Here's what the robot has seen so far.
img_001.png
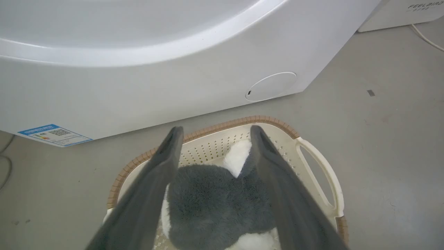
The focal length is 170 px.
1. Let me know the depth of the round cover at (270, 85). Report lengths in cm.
~36.4 cm
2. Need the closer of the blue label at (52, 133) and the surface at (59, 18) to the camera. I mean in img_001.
the surface at (59, 18)
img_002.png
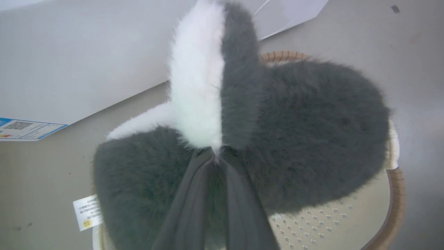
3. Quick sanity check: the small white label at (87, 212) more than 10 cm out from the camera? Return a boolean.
true
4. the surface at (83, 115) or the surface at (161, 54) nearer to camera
the surface at (161, 54)
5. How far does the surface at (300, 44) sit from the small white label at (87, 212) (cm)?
~56.1 cm
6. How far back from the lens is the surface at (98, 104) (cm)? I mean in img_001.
~27.2 cm
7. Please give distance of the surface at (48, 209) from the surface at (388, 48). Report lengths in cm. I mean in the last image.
~81.6 cm
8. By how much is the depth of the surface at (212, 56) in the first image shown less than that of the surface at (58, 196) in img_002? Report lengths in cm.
10.4 cm
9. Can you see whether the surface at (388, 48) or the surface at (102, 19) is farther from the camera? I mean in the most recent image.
the surface at (388, 48)
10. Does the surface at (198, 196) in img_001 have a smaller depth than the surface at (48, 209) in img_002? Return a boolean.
true
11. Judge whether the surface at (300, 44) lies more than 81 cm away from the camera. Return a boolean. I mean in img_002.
false
